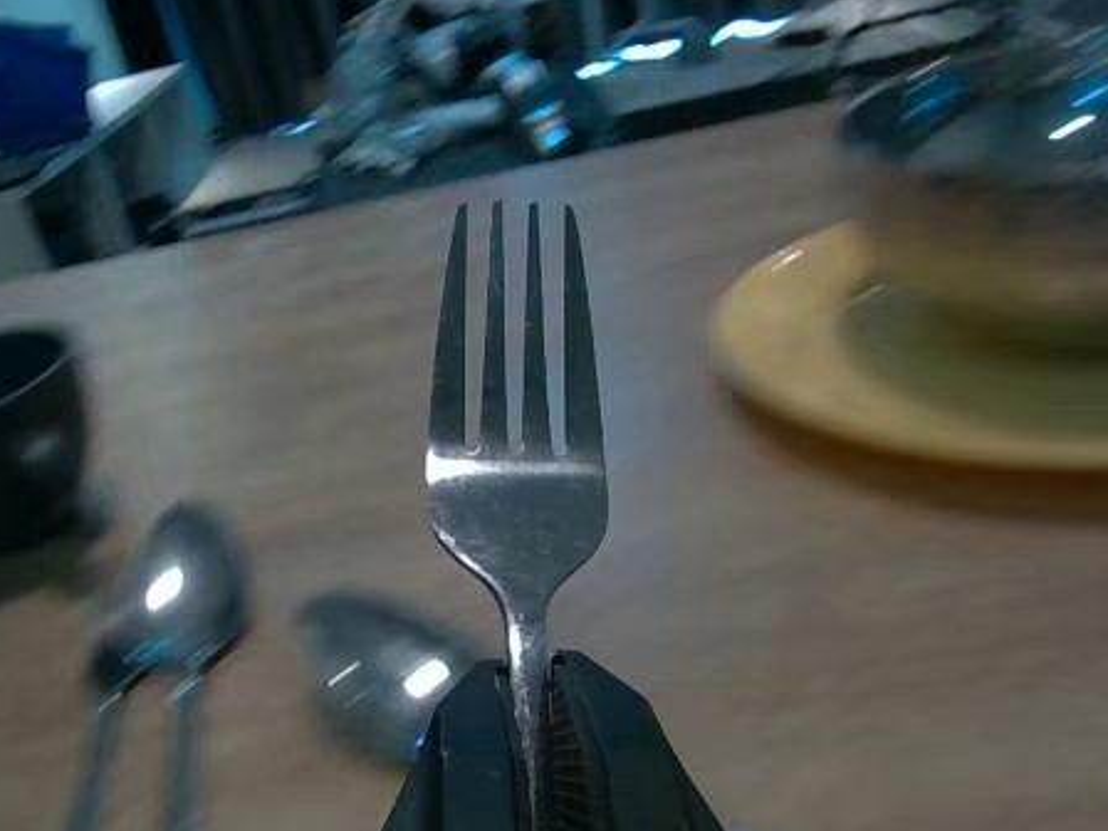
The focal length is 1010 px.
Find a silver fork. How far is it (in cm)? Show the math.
Position in the image: (518, 510)
Edges: (429, 508), (604, 508)
Apparent span = 604 - 429 = 175 px
Physical span ≈ 2.2 cm
Depth = focal length × physical span / apparent span = 1010 × 2.2 / 175 = 12.7 cm
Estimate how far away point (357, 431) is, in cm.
37.0
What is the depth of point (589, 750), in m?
0.08
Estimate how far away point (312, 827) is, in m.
0.21
